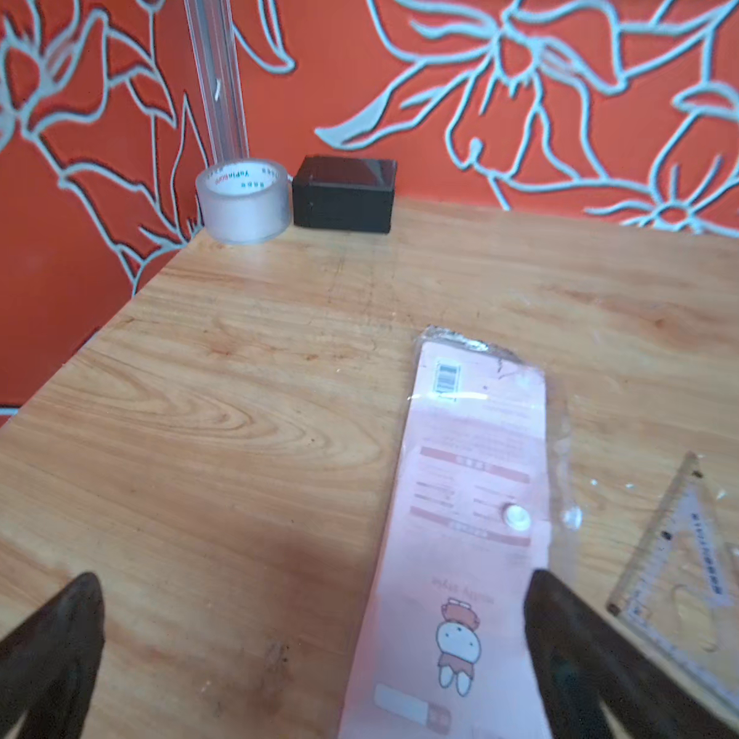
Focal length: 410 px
Only counting the approach direction, the long pink ruler set pouch seen at column 468, row 512 is forward of the fingertip plane by 0.096 meters.
For the fingers to line up with the long pink ruler set pouch seen at column 468, row 512, the hand should shift 0.082 meters right.
